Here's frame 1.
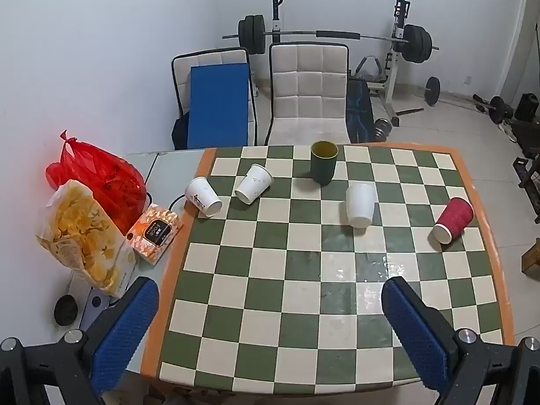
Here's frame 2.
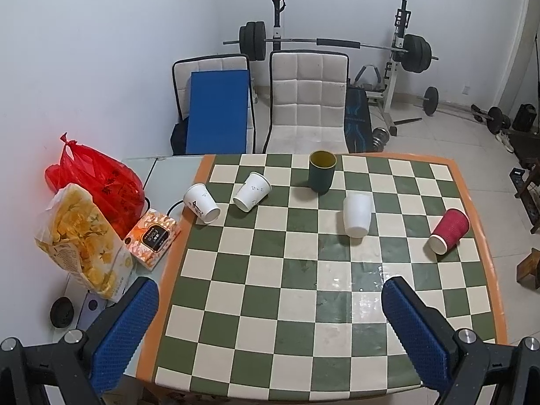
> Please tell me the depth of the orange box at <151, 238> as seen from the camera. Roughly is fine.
24 inches
